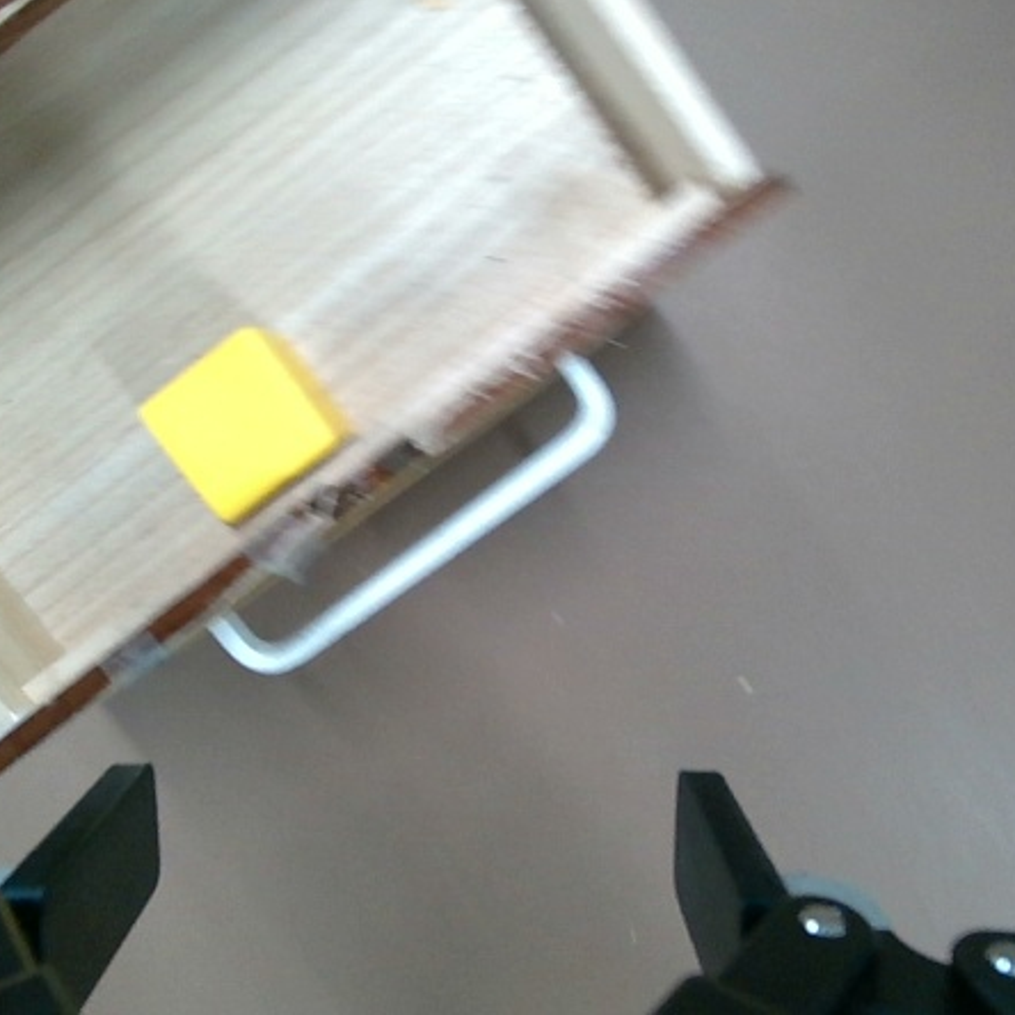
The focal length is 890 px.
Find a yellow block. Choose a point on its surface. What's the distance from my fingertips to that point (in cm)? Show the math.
Where the fingertips would meet: at (425, 792), depth ≈ 16.4 cm
Yellow block: at (245, 419), depth ≈ 29.4 cm
Ahead = object depth − fingertip depth = 29.4 − 16.4 = 13.0 cm
Right of the fingertips ≈ -6.8 cm
Down from the fingertips ≈ -7.7 cm
Straight-line distance = √(ahead² + right² + down²) = √(13.0² + (-6.8)² + (-7.7)²) = 16.6 cm
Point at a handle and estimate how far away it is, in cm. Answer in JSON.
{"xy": [572, 449], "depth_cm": 31.4}
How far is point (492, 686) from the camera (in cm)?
46.2
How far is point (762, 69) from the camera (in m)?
0.440
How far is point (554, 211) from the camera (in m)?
0.333
